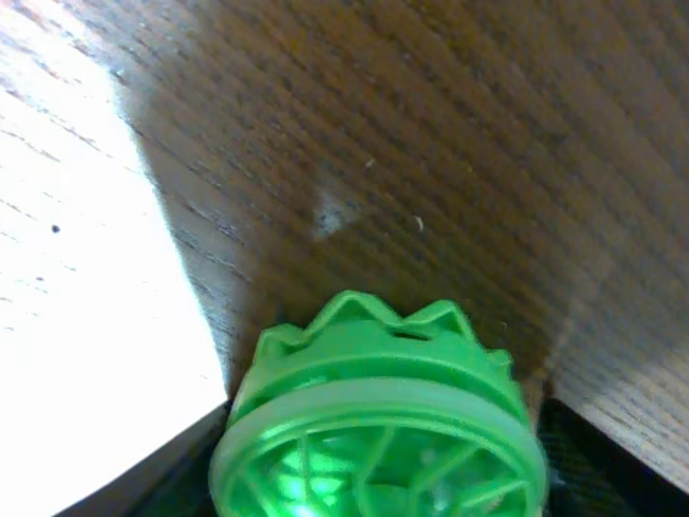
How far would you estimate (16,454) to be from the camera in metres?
0.11

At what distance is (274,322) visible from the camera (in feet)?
0.28

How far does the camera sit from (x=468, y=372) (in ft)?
0.23

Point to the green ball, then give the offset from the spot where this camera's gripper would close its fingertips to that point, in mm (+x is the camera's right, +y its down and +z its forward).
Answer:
[379, 418], offset (-3, -12, -31)

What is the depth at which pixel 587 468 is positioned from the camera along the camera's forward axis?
0.225 ft

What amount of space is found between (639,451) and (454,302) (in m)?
0.07

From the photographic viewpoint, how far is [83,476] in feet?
0.38

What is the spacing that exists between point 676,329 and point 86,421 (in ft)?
0.39

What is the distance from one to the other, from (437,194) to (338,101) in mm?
19

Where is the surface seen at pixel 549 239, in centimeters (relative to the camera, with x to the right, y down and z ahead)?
(3.2, -0.3, 7.1)

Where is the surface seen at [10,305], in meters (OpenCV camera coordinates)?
(-0.057, 0.008, 0.084)

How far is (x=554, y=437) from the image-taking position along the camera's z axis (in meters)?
0.08

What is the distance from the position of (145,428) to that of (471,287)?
7.6 cm

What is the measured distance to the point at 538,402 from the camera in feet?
0.31

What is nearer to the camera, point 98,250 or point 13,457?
point 98,250

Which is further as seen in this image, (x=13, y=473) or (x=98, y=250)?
(x=13, y=473)

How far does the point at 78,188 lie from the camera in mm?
70

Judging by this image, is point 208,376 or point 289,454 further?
point 208,376
